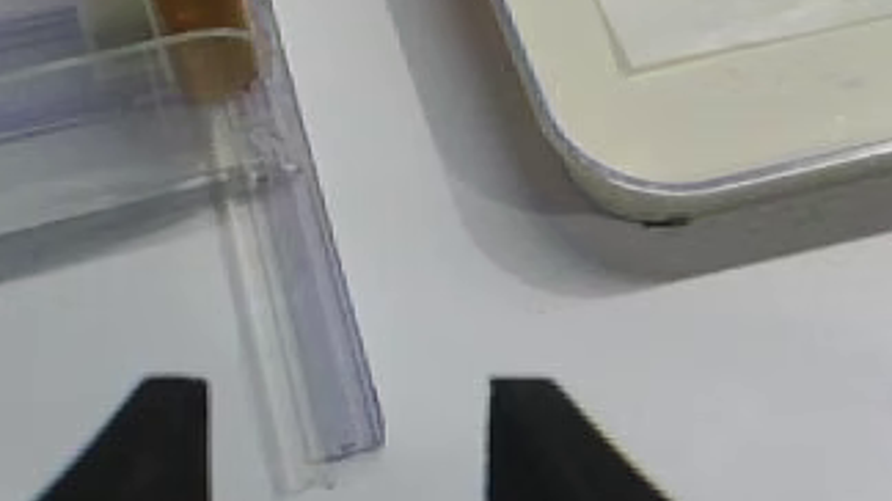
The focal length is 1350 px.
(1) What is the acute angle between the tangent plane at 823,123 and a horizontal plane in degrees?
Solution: 1 degree.
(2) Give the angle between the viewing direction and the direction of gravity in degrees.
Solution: 30 degrees.
